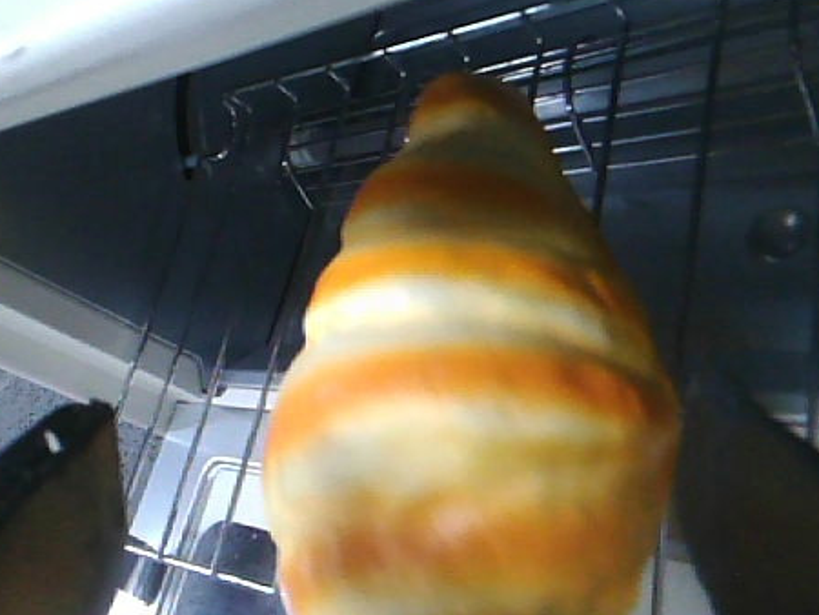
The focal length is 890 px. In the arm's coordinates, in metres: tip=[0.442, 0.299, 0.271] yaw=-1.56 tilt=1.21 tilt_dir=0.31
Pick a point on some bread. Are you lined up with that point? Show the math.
Bread: at (472, 457)
Going straight down, the gripper lands at: (397, 463)
Offset right in the image: about 0.008 m
Offset up in the image: about 0.001 m
Image right, in the arm's axes = (cos(yaw), sin(yaw)) = (cos(-1.56), sin(-1.56)) = (0.011, -1.000)
Image up, in the arm's axes = (-sin(yaw), cos(yaw)) = (1.000, 0.011)
Move = offset right * image right + offset up * image up = 0.008 * (0.011, -1.000) + 0.001 * (1.000, 0.011) = (0.001, -0.008) m
Goal = tip + move = (0.442, 0.299) + (0.001, -0.008) = (0.443, 0.291) m
Length of the move = sqrt(0.001^2 + (-0.008)^2) = 0.008 m
Lined up (within 0.02 m)? 0.008 < 0.02, so yes
